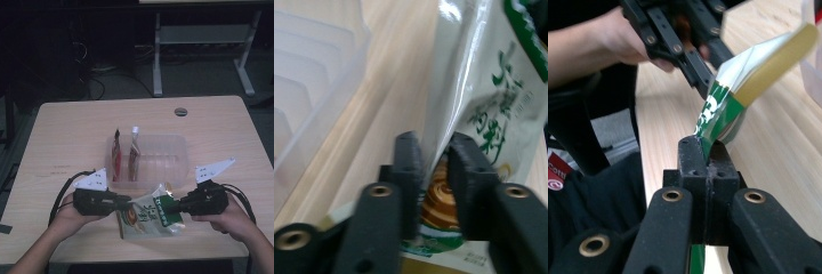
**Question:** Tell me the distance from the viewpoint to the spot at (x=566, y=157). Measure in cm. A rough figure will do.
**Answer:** roughly 145 centimetres

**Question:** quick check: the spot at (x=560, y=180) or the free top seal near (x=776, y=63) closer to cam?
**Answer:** the free top seal near (x=776, y=63)

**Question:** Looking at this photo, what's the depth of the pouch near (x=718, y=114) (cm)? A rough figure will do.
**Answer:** roughly 9 centimetres

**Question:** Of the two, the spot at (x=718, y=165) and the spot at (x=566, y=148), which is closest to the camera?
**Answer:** the spot at (x=718, y=165)

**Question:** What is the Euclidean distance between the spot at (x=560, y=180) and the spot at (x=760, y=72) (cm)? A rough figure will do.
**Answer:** roughly 127 centimetres

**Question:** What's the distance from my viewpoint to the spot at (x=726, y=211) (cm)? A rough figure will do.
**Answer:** roughly 8 centimetres

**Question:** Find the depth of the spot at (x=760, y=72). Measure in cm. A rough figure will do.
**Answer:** roughly 8 centimetres

